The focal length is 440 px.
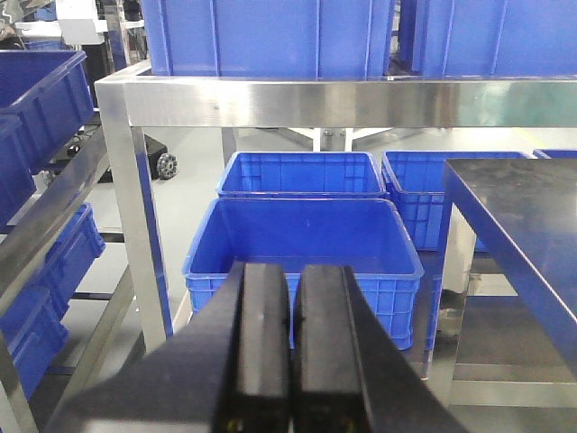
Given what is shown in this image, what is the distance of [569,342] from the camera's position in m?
0.317

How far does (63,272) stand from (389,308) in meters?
0.838

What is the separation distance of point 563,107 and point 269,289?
583mm

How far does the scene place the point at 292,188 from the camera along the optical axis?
138.4cm

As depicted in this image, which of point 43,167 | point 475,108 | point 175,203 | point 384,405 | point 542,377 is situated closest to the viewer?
point 384,405

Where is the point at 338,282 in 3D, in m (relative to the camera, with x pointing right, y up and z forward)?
(0.014, -0.020, 0.102)

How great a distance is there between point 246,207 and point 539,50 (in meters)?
0.656

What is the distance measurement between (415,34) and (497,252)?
324 mm

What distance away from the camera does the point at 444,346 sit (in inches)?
27.58

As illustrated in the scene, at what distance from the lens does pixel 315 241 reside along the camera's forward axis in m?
1.074

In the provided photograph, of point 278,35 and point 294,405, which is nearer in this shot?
point 294,405

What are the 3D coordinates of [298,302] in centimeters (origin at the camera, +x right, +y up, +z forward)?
(0.5, -2.4, 9.9)

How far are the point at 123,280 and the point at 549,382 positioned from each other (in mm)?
1006

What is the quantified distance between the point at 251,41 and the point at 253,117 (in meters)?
0.104

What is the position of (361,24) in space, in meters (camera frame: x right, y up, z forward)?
(0.107, 0.216, 0.567)

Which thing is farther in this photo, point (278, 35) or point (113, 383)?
point (278, 35)

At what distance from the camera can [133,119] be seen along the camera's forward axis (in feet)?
1.912

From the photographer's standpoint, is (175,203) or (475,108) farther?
(175,203)

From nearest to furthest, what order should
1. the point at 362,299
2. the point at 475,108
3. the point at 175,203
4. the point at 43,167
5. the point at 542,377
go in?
the point at 362,299 → the point at 475,108 → the point at 542,377 → the point at 43,167 → the point at 175,203

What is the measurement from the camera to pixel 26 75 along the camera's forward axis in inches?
49.37

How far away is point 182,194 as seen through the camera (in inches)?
91.61

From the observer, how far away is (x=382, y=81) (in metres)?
0.552

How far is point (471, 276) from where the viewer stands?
65.4 cm
